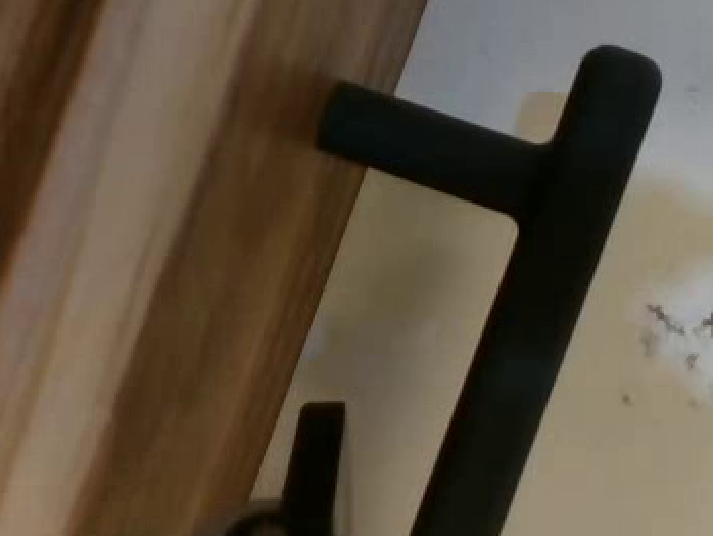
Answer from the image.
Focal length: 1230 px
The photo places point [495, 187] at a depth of 0.22 meters.
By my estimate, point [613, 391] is 0.28 meters from the camera.
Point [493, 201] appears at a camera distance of 0.22 meters.
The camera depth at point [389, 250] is 0.29 meters.
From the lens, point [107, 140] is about 0.18 meters away.
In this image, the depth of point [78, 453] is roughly 0.18 meters.
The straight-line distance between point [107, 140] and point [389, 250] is 0.12 meters.
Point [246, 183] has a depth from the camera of 0.20 meters.
